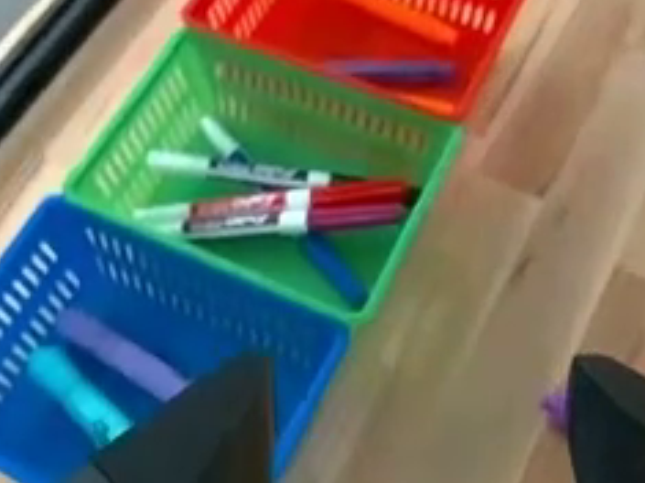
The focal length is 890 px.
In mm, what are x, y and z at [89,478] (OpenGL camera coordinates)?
(-18, -19, -71)

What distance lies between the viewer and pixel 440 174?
0.396 metres

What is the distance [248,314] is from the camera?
0.397 metres

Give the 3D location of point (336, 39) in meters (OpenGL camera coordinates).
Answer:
(0.008, 0.114, -0.505)

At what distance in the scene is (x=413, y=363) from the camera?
417 millimetres

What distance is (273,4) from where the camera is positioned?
0.513 meters

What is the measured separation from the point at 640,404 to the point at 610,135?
407 mm

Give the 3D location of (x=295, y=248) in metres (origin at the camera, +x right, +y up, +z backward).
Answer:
(-0.013, -0.003, -0.442)

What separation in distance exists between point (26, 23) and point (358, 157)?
213mm

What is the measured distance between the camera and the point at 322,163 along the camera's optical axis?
1.537ft

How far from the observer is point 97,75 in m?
0.506

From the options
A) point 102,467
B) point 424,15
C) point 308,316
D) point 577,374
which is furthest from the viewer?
point 424,15

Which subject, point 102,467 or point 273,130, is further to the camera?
point 273,130

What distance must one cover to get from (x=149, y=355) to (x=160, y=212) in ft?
0.242

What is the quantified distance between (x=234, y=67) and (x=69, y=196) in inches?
4.26

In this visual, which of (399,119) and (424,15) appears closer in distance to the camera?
(399,119)

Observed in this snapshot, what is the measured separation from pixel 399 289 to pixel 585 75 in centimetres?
16.9

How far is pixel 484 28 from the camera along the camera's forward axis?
49.5 cm

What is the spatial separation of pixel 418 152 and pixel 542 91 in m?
0.100

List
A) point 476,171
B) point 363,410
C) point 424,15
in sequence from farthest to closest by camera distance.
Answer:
1. point 424,15
2. point 476,171
3. point 363,410

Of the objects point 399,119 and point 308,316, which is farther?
point 399,119

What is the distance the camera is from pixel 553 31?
506 millimetres

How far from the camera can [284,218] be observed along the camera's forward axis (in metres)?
0.429
